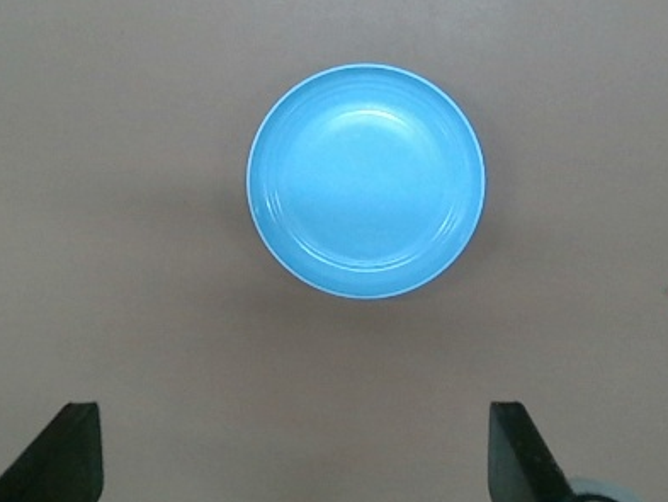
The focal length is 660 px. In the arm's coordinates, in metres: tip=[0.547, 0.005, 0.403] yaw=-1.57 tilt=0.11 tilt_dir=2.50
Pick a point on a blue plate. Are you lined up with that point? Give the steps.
Blue plate: at (366, 182)
Where the gripper would land: (356, 157)
Offset right in the picture ≈ 0.008 m
Offset up in the picture ≈ -0.022 m
Picture right, in the arm's axes = (cos(yaw), sin(yaw)) = (cos(-1.57), sin(-1.57)) = (0.001, -1.000)
Picture up, in the arm's axes = (-sin(yaw), cos(yaw)) = (1.000, 0.001)
Move = offset right × picture right + offset up × picture up = 0.008 × (0.001, -1.000) + (-0.022) × (1.000, 0.001) = (-0.022, -0.008) m
Target = tip + move = (0.547, 0.005) + (-0.022, -0.008) = (0.525, -0.003) m
Length of the move = √((-0.022)² + (-0.008)²) = 0.023 m
Lined up (within 0.02 m)? 0.023 ≥ 0.02, so no
